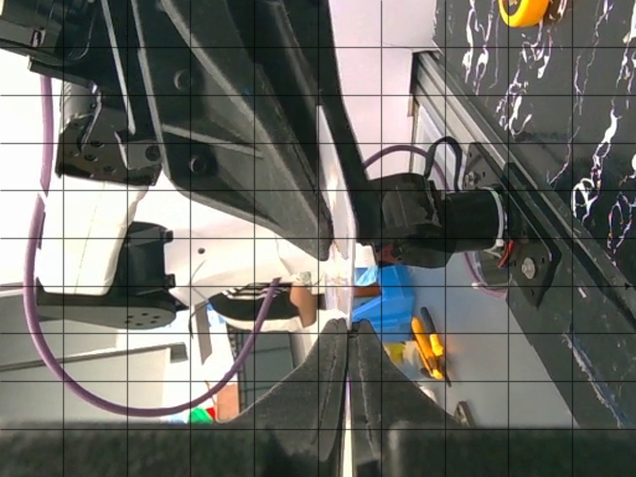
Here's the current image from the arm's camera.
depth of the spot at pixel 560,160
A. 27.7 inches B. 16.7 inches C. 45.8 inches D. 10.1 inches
B. 16.7 inches
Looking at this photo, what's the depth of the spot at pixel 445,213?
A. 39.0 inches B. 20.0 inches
B. 20.0 inches
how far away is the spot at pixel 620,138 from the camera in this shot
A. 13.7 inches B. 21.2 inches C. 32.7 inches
A. 13.7 inches
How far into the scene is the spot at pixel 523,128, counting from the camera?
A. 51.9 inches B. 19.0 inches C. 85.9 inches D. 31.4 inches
B. 19.0 inches
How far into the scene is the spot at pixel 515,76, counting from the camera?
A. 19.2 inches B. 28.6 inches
A. 19.2 inches
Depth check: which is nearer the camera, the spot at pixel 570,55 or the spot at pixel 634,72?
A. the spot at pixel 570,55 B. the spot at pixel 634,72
B. the spot at pixel 634,72
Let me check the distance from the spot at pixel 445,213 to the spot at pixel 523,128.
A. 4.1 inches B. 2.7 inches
A. 4.1 inches
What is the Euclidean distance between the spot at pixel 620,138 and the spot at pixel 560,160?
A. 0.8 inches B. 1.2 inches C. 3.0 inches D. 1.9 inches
C. 3.0 inches
